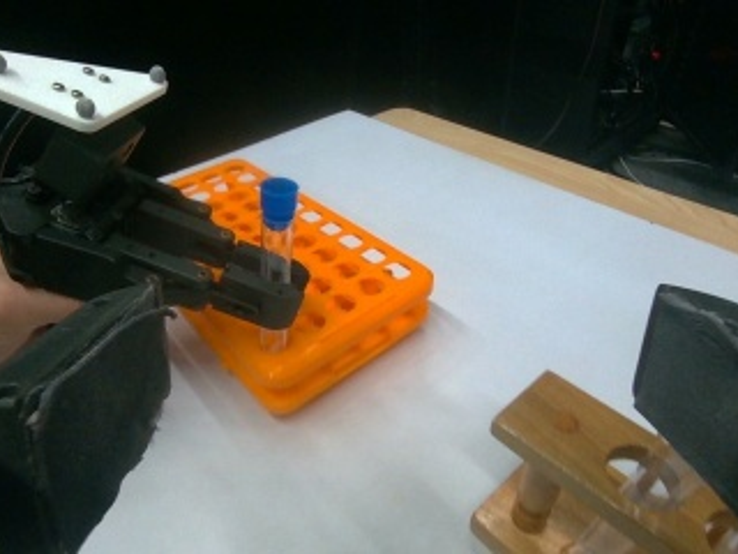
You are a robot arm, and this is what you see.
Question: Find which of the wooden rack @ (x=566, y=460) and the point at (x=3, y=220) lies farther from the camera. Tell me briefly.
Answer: My answer is the point at (x=3, y=220).

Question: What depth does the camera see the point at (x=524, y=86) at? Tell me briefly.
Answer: The camera is 147.1 cm from the point at (x=524, y=86).

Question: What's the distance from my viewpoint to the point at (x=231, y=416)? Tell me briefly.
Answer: It's roughly 28.6 cm from the lens.

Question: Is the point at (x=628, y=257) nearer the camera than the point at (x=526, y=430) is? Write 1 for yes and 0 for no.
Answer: 0

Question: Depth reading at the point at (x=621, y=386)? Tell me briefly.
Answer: It's 29.3 cm away.

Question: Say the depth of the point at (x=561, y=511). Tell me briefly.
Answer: 22.1 cm.

